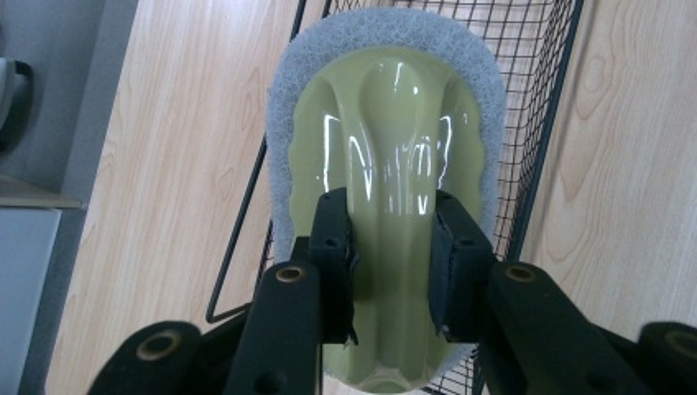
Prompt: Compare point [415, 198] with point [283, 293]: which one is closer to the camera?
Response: point [283, 293]

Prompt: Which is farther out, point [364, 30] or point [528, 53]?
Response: point [528, 53]

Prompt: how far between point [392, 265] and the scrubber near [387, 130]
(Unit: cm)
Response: ~3.3 cm

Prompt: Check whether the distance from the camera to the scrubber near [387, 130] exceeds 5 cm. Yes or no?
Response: yes

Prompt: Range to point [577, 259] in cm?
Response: ~23.5 cm

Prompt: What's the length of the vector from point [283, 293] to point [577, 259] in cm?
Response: ~23.8 cm

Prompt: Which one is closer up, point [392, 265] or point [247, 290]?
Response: point [392, 265]

